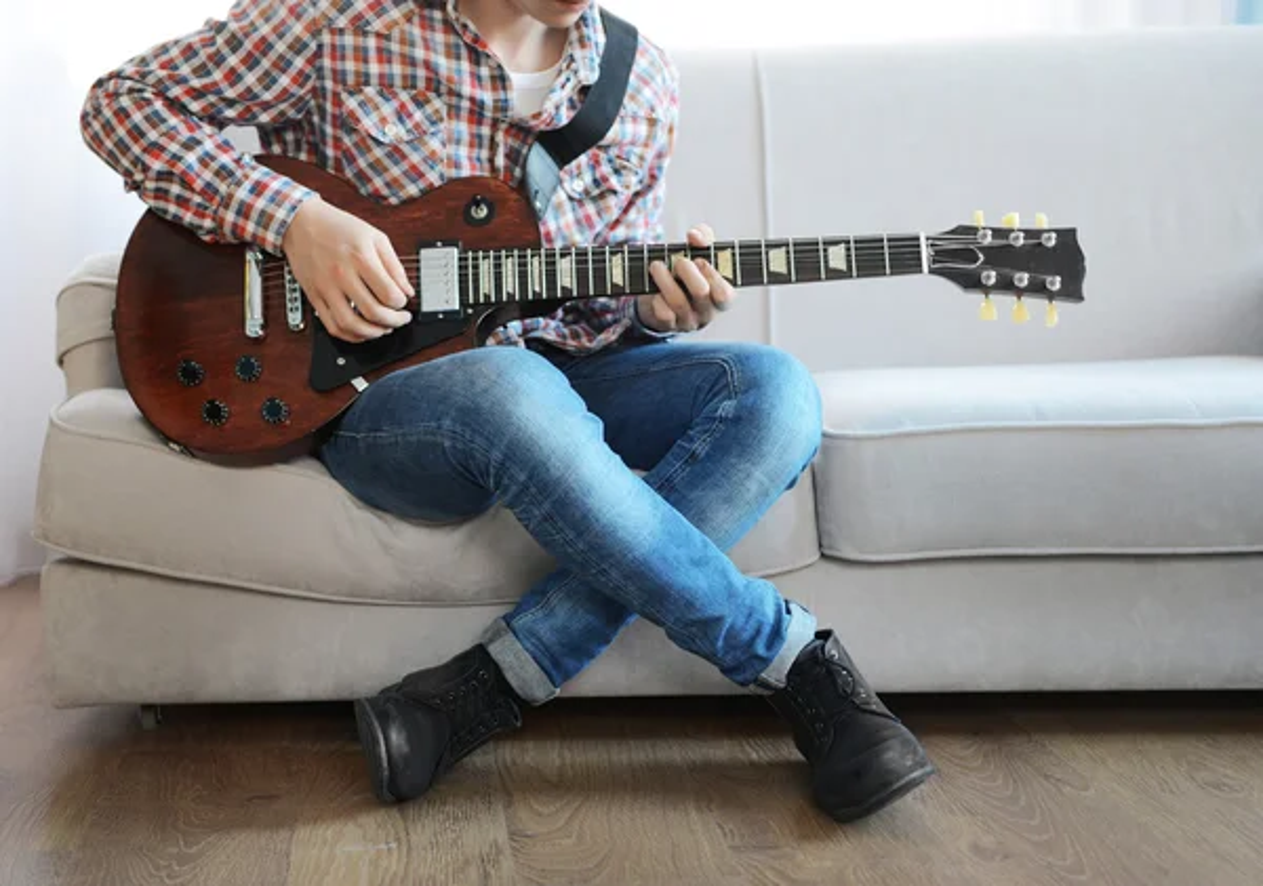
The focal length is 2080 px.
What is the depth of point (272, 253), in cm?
209.7
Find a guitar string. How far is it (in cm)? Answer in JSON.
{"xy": [668, 249], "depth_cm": 211.7}
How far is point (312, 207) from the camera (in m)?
2.070
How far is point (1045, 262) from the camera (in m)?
2.095
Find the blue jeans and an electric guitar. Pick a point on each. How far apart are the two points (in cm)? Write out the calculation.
Blue jeans: at (598, 491), depth ≈ 193.9 cm
Electric guitar: at (468, 285), depth ≈ 208.6 cm
Difference across the image ≈ 24.3 cm
Depth difference = 208.6 - 193.9 = 14.7 cm
Straight-line distance = sqrt(difference across the image^2 + depth difference^2) = sqrt(24.3^2 + 14.7^2) = 28.4 cm
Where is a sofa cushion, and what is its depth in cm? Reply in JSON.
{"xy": [295, 522], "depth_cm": 211.7}
